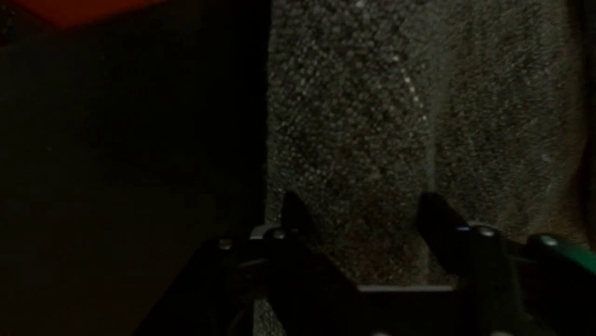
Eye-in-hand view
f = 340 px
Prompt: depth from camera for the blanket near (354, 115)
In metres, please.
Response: 0.134 metres or so.

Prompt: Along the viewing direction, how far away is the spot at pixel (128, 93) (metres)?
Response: It's roughly 0.146 metres from the lens.

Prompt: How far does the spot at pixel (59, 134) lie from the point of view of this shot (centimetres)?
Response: 14.1 centimetres or so.

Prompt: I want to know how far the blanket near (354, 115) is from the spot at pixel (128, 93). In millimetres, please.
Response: Somewhere around 96 millimetres.

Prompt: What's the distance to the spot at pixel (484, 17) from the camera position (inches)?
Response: Approximately 7.0 inches.

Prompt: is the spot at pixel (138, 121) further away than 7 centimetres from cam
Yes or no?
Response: yes

